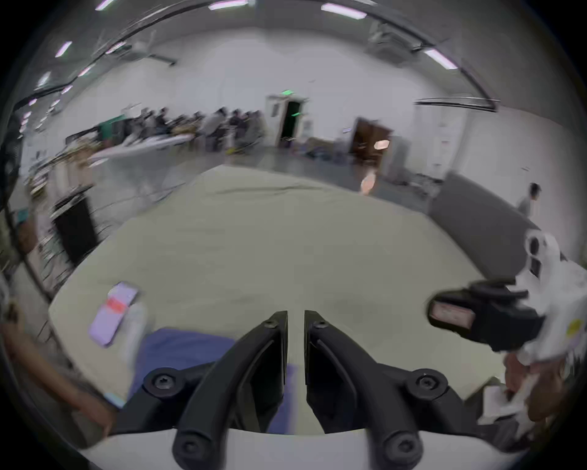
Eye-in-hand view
Along the camera's viewing axis, pixel (356, 281) is 19.7 inches out.
Pixel (307, 109) is at a depth of 218.2 inches.
Ranking pixel (388, 100) and pixel (409, 346) by depth, the farther comes out as pixel (388, 100).
Depth-wise, of pixel (205, 276) and pixel (294, 182), the nearer is pixel (205, 276).
Measured from the camera, pixel (425, 221) is 47.4 inches away.
